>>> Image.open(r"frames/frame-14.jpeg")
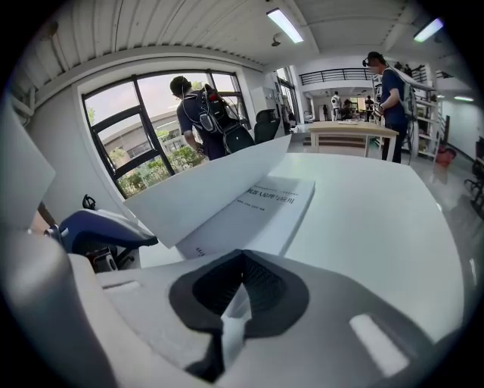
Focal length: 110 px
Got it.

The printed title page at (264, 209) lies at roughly 19.1 cm from the camera.
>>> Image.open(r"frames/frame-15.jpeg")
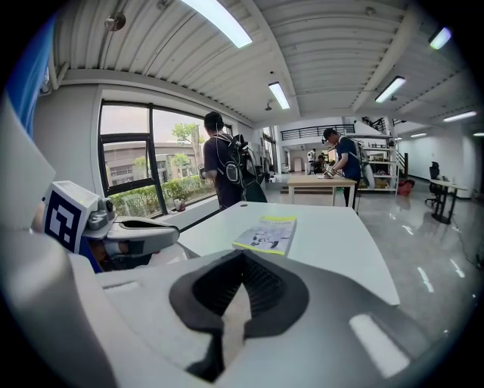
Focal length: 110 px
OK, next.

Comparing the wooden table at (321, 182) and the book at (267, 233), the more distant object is the wooden table.
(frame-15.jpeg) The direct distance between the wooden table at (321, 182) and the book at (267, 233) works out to 143.9 cm.
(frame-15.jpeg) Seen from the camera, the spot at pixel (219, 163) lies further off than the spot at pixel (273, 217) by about 45.5 cm.
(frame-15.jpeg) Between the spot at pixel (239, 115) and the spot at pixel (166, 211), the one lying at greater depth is the spot at pixel (239, 115).
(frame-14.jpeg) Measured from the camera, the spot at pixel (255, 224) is 16.9 cm away.
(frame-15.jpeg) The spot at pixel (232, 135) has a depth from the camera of 369.8 cm.
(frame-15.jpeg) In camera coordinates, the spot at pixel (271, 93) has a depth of 230.2 cm.
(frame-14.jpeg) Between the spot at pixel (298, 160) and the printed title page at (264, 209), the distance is 27.9 cm.
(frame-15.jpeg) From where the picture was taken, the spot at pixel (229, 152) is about 98.6 cm away.
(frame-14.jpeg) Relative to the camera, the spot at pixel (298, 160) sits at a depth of 36.8 cm.
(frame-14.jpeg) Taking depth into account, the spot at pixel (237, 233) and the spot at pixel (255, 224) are 3.1 cm apart.
